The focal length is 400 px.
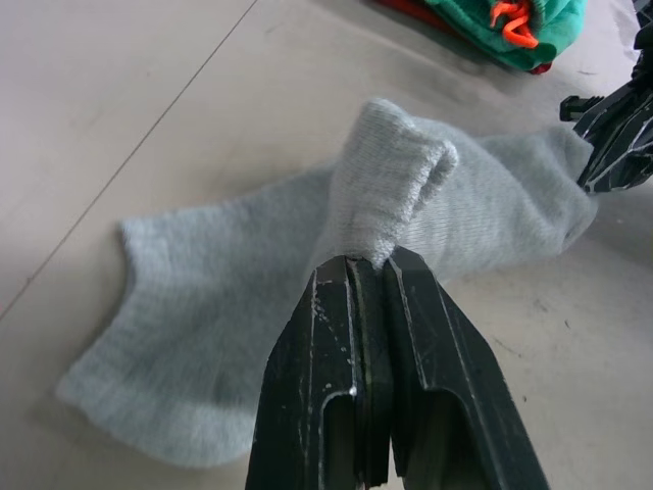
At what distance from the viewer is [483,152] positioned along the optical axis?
160 mm

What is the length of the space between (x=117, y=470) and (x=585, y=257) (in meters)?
0.24

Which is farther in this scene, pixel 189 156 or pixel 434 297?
pixel 189 156

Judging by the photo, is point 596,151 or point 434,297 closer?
point 434,297

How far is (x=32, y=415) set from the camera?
11.3 cm

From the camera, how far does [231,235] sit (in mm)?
164

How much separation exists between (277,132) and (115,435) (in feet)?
0.49

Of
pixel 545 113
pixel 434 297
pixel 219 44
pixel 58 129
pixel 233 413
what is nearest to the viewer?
pixel 434 297

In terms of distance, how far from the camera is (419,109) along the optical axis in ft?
0.84

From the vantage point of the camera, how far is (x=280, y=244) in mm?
166

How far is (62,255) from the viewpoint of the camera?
0.14 m

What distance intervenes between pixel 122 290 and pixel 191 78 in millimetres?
124

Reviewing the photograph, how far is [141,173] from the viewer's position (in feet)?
0.55

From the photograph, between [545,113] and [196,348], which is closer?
[196,348]

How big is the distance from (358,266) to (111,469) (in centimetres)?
9.4

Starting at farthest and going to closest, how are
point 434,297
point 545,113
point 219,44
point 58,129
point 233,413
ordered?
point 545,113 > point 219,44 > point 58,129 > point 233,413 > point 434,297

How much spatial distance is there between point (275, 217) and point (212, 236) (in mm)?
28

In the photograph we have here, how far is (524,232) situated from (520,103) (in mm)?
189

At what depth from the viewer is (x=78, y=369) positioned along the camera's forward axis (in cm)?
12.2

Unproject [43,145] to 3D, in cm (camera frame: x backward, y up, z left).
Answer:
(-16.2, 4.0, 11.6)

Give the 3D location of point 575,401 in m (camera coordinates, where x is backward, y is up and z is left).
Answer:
(-0.170, -0.067, -0.107)

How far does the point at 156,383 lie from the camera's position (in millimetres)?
125

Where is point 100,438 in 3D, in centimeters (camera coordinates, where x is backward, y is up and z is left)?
(-11.4, -5.6, 6.5)
